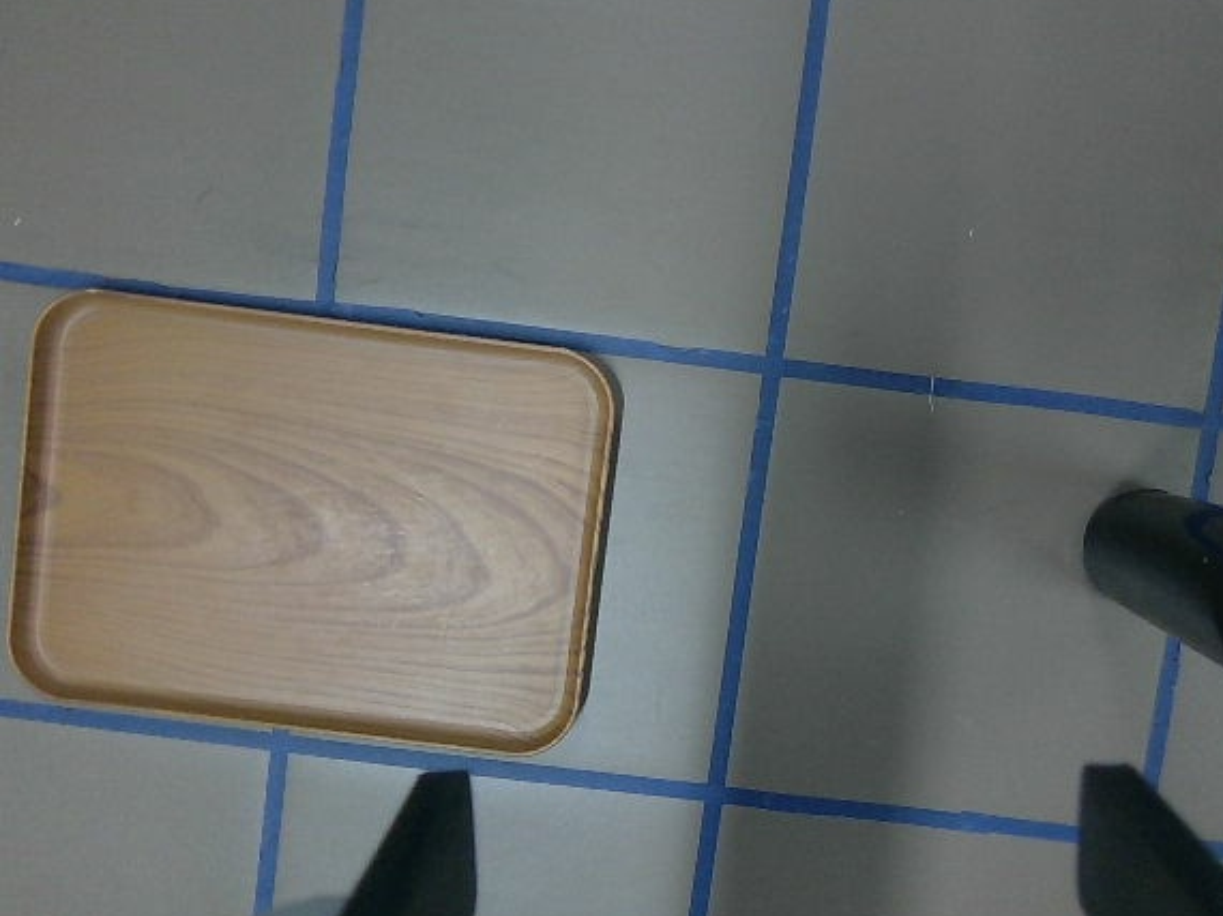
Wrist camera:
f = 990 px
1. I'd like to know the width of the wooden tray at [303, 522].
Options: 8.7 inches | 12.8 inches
8.7 inches
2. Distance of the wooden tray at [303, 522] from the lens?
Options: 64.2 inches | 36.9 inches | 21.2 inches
21.2 inches
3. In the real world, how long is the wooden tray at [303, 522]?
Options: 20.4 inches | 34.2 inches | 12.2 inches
12.2 inches
